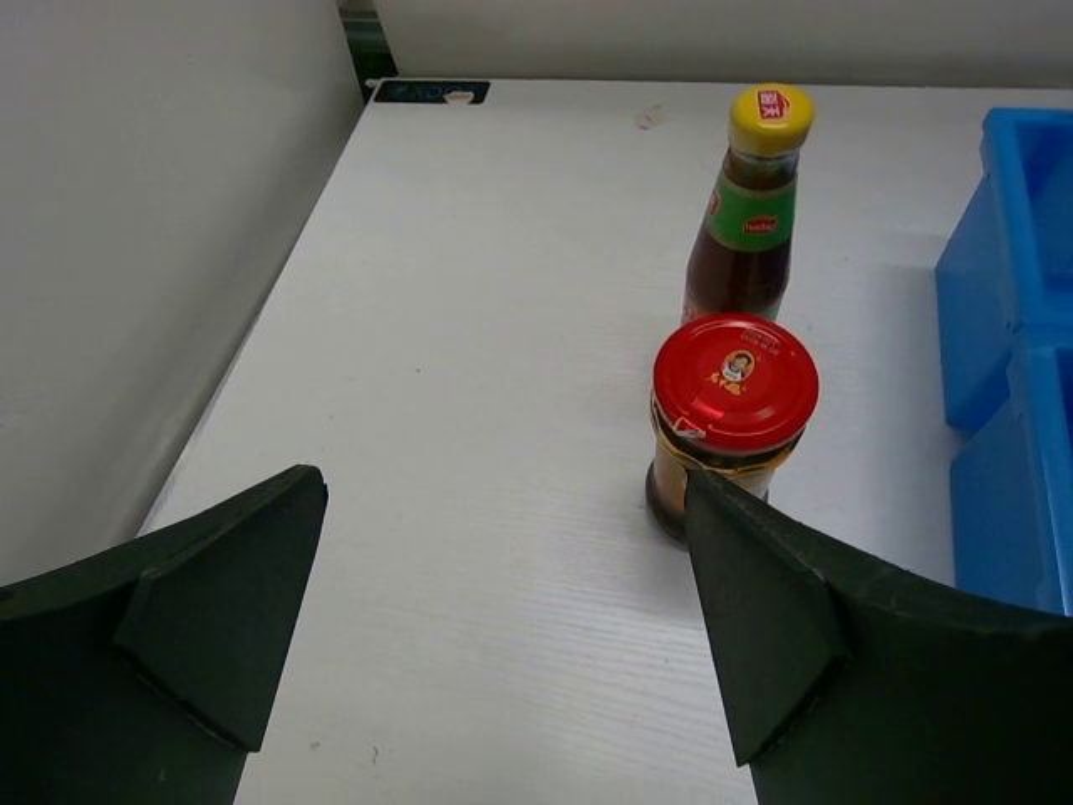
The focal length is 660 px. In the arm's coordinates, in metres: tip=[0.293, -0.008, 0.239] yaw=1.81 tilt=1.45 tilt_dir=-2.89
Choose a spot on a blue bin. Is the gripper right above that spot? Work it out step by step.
Blue bin: at (1003, 272)
Where the gripper would land: (556, 674)
Error right in the image ≈ 0.226 m
Error up in the image ≈ 0.159 m
Image right, in the arm's axes = (cos(yaw), sin(yaw)) = (cos(1.81), sin(1.81)) = (-0.237, 0.972)
Image up, in the arm's axes = (-sin(yaw), cos(yaw)) = (-0.972, -0.237)
Move = error right × image right + error up × image up = 0.226 × (-0.237, 0.972) + 0.159 × (-0.972, -0.237) = (-0.208, 0.182) m
Target = tip + move = (0.293, -0.008) + (-0.208, 0.182) = (0.085, 0.174) m
Distance to move = √((-0.208)² + 0.182²) = 0.276 m
Lined up (within 0.02 m)? 0.276 ≥ 0.02, so no
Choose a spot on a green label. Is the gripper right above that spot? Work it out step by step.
Green label: at (743, 218)
Where the gripper would land: (556, 674)
Error right in the image ≈ 0.097 m
Error up in the image ≈ 0.166 m
Image right, in the arm's axes = (cos(yaw), sin(yaw)) = (cos(1.81), sin(1.81)) = (-0.237, 0.972)
Image up, in the arm's axes = (-sin(yaw), cos(yaw)) = (-0.972, -0.237)
Move = error right × image right + error up × image up = 0.097 × (-0.237, 0.972) + 0.166 × (-0.972, -0.237) = (-0.184, 0.055) m
Target = tip + move = (0.293, -0.008) + (-0.184, 0.055) = (0.109, 0.047) m
Distance to move = √((-0.184)² + 0.055²) = 0.192 m
Lined up (within 0.02 m)? 0.192 ≥ 0.02, so no
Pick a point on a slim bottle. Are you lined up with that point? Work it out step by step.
Slim bottle: at (740, 260)
Where the gripper would land: (556, 674)
Error right in the image ≈ 0.098 m
Error up in the image ≈ 0.163 m
Image right, in the arm's axes = (cos(yaw), sin(yaw)) = (cos(1.81), sin(1.81)) = (-0.237, 0.972)
Image up, in the arm's axes = (-sin(yaw), cos(yaw)) = (-0.972, -0.237)
Move = error right × image right + error up × image up = 0.098 × (-0.237, 0.972) + 0.163 × (-0.972, -0.237) = (-0.182, 0.057) m
Target = tip + move = (0.293, -0.008) + (-0.182, 0.057) = (0.111, 0.049) m
Distance to move = √((-0.182)² + 0.057²) = 0.191 m
Lined up (within 0.02 m)? 0.191 ≥ 0.02, so no
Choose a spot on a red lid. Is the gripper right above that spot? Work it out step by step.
Red lid: at (735, 384)
Where the gripper would land: (556, 674)
Error right in the image ≈ 0.081 m
Error up in the image ≈ 0.083 m
Image right, in the arm's axes = (cos(yaw), sin(yaw)) = (cos(1.81), sin(1.81)) = (-0.237, 0.972)
Image up, in the arm's axes = (-sin(yaw), cos(yaw)) = (-0.972, -0.237)
Move = error right × image right + error up × image up = 0.081 × (-0.237, 0.972) + 0.083 × (-0.972, -0.237) = (-0.100, 0.059) m
Target = tip + move = (0.293, -0.008) + (-0.100, 0.059) = (0.193, 0.051) m
Distance to move = √((-0.100)² + 0.059²) = 0.116 m
Lined up (within 0.02 m)? 0.116 ≥ 0.02, so no
